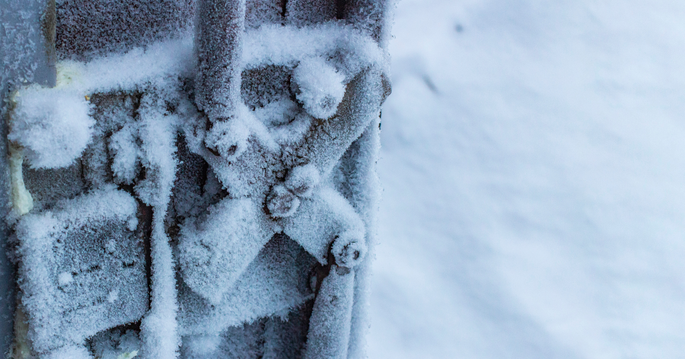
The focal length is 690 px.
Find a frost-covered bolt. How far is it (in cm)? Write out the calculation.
Location: (318, 87)
Edge pixels: (305, 59), (331, 116)
Apparent size = √((331 − 305)² + (116 − 59)²) = 63 px
Real size ≈ 3.3 cm
Depth = focal length × real size / apparent size = 690 × 3.3 / 63 = 36.1 cm
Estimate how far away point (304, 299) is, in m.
0.418
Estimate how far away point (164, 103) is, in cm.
33.9
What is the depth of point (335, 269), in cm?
39.4
